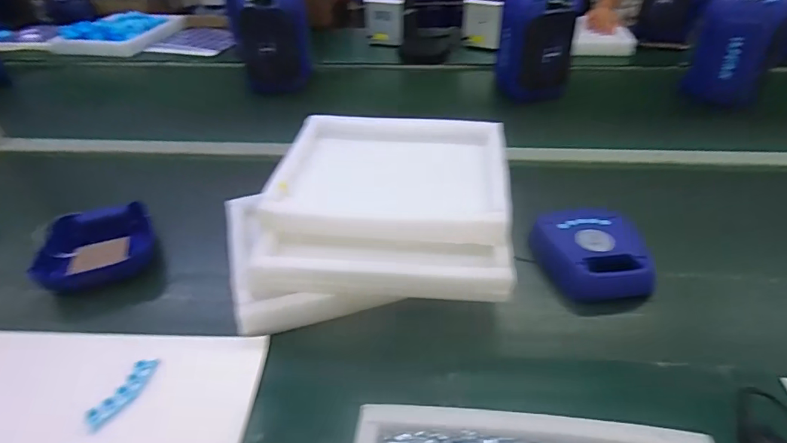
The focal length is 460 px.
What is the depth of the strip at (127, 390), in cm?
55.5
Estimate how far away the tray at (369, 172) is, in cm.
75.5
